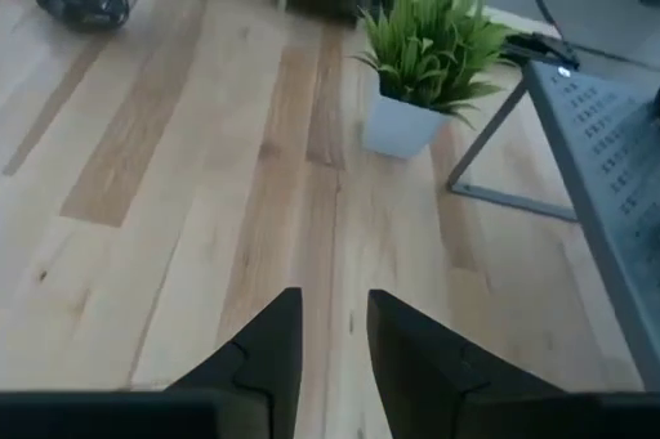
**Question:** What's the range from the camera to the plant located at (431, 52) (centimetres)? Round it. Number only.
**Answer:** 33

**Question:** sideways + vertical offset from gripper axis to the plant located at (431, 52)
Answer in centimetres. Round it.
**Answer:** 10 to the right, 8 up

